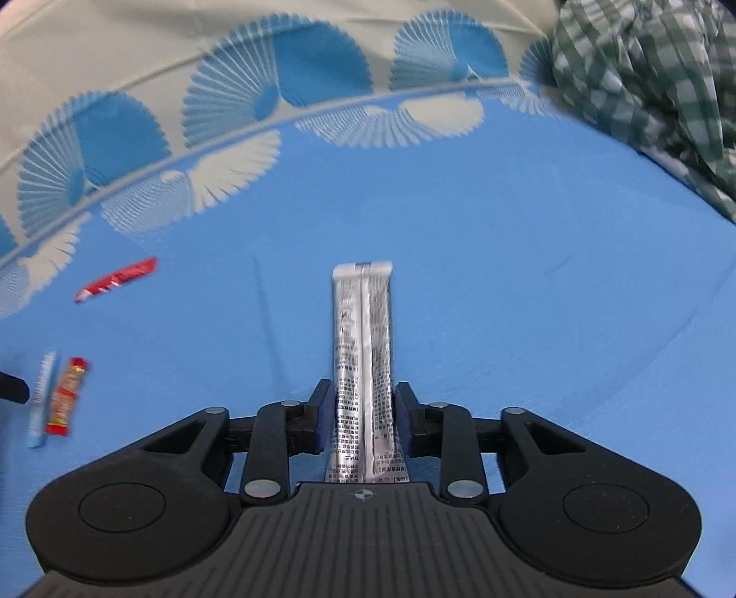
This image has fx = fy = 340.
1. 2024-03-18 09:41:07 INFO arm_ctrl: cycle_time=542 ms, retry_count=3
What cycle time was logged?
The logged cycle time was 542 ms.
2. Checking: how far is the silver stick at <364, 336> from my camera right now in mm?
Around 166 millimetres.
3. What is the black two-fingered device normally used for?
Gripping and picking up objects
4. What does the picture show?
A black gripper is positioned around a slim silver packet on a blue cloth, with a few small packets to the left and a checked cloth in the top right corner.
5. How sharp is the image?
Slightly soft, background a bit blurry
